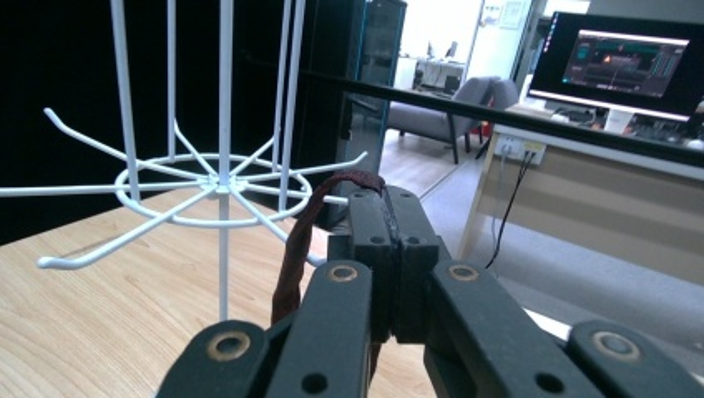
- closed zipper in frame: 0
